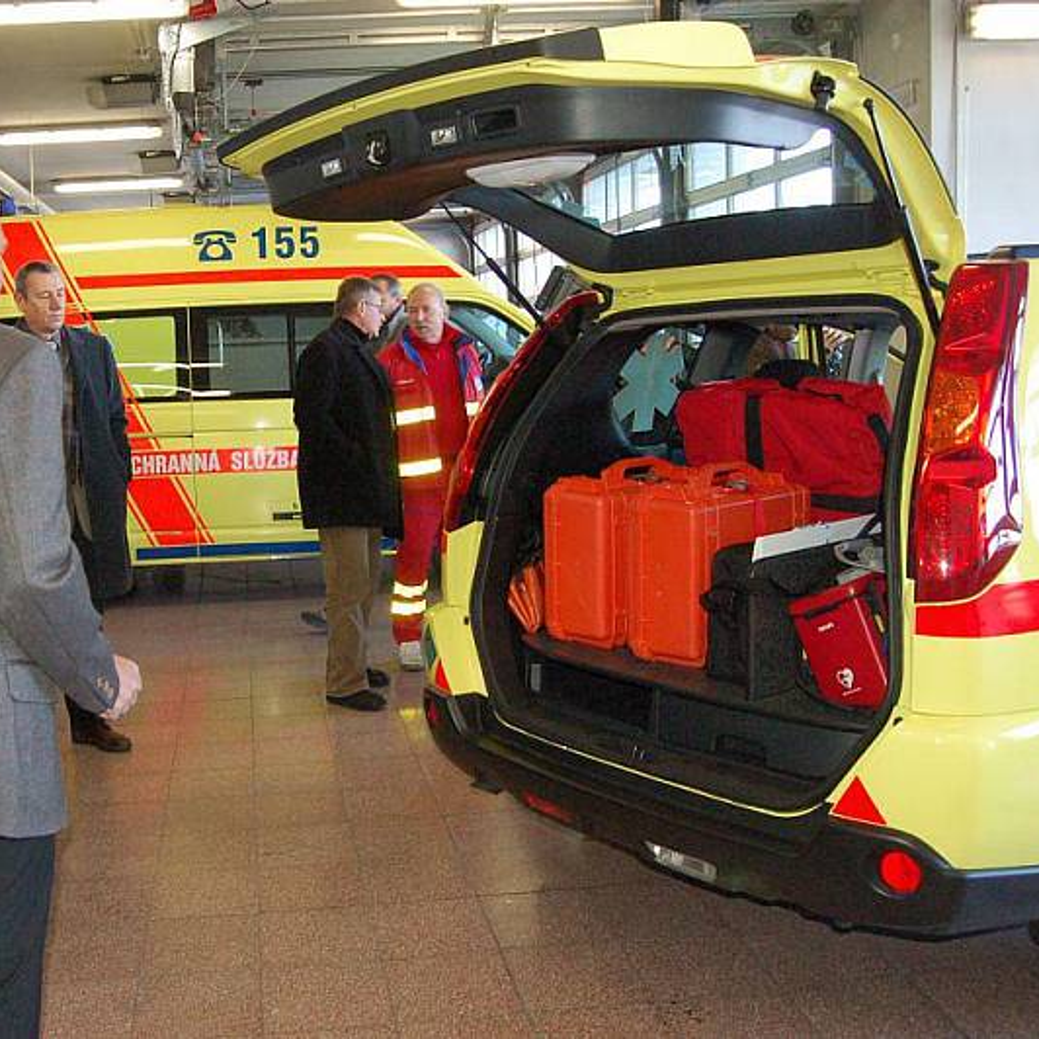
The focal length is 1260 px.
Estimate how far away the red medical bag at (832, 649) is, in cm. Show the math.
Edge pixels: (864, 573), (864, 709)
Actual size ~ 29.0 cm
Size in the image = 709 - 573 = 136 px
Depth = focal length * actual size / size in the image = 1260 * 29.0 / 136 = 268.7 cm
